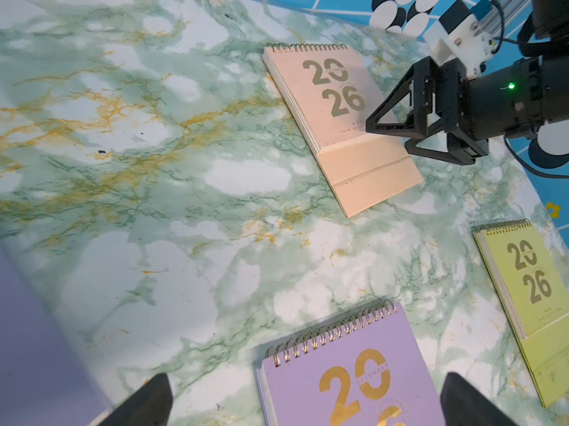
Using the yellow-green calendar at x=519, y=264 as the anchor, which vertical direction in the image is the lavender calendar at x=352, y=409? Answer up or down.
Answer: Down
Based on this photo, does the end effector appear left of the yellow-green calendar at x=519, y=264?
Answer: Yes
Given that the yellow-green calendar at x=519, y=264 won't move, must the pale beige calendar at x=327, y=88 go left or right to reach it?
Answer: Right
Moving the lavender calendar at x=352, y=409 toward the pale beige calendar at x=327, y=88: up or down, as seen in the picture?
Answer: Up
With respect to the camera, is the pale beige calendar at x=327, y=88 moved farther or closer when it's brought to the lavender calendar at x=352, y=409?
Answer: Closer
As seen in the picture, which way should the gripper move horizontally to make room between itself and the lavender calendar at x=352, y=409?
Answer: Left
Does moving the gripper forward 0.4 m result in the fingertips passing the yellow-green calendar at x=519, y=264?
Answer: Yes
